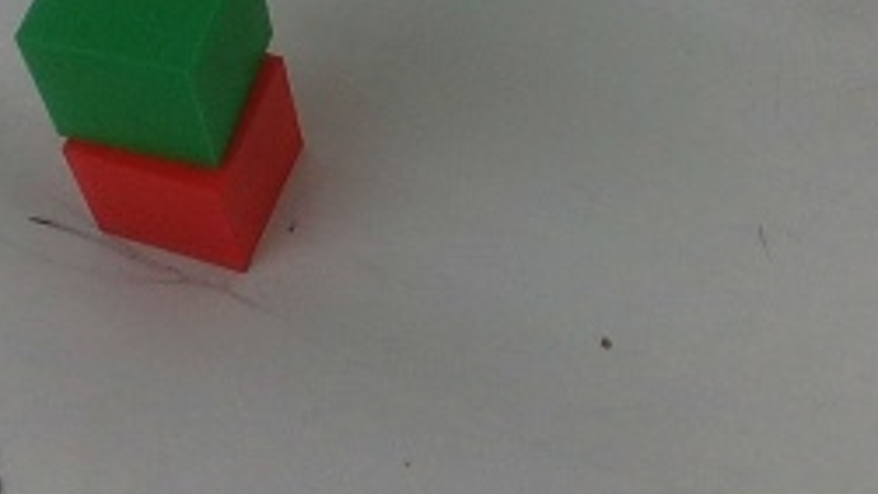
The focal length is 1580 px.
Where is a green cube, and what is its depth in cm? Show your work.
Position in the image: (145, 33)
Edge pixels: (33, 2), (260, 59)
Size in the image = sqrt((260 - 33)**2 + (59 - 2)**2) = 234 px
True size ~ 6.5 cm
Depth = focal length * true size / size in the image = 1580 * 6.5 / 234 = 43.9 cm
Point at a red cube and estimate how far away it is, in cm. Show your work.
Position in the image: (190, 208)
Edge pixels: (104, 228), (302, 141)
Size in the image = sqrt((302 - 104)**2 + (228 - 141)**2) = 216 px
True size ~ 6.6 cm
Depth = focal length * true size / size in the image = 1580 * 6.6 / 216 = 48.3 cm
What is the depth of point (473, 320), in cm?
46.6
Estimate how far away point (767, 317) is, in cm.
45.9
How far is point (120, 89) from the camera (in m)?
0.422
